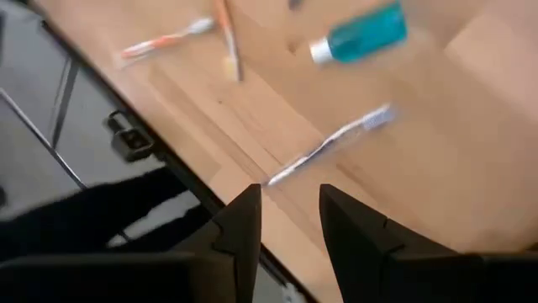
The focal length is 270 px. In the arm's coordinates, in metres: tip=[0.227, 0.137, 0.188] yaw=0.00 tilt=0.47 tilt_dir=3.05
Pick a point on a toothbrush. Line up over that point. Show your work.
Toothbrush: pixel (382, 116)
Going straight down, the gripper lands at: (367, 112)
Error right in the image ≈ 0.014 m
Error up in the image ≈ -0.003 m
Image right, in the arm's axes = (cos(yaw), sin(yaw)) = (cos(0.00), sin(0.00)) = (1.000, 0.000)
Image up, in the arm's axes = (-sin(yaw), cos(yaw)) = (0.000, 1.000)
Move = error right · image right + error up · image up = 0.014 · (1.000, 0.000) + (-0.003) · (0.000, 1.000) = (0.014, -0.003) m
Goal = tip + move = (0.227, 0.137) + (0.014, -0.003) = (0.241, 0.134) m
Length of the move = √(0.014² + (-0.003)²) = 0.014 m
Lined up to begin with (within 0.02 m)? 0.014 < 0.02, so yes
